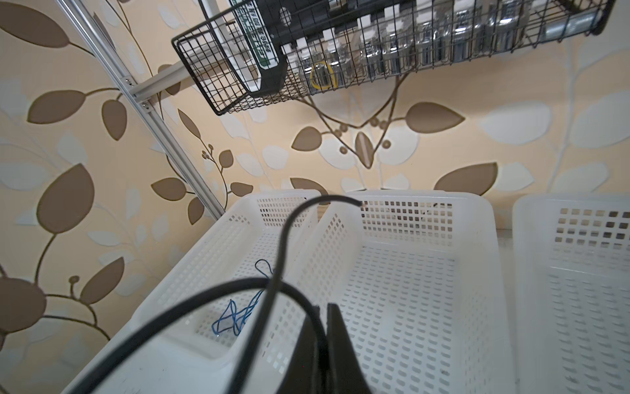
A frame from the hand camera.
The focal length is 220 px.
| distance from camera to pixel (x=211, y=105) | 291 millimetres |
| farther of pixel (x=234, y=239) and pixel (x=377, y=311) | pixel (x=234, y=239) |
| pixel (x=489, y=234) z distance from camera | 281 millimetres |
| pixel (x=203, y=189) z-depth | 759 millimetres |
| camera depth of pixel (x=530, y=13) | 142 millimetres |
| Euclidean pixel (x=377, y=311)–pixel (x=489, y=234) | 194 millimetres |
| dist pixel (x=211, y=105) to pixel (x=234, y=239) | 363 millimetres |
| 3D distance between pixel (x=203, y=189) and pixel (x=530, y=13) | 829 millimetres |
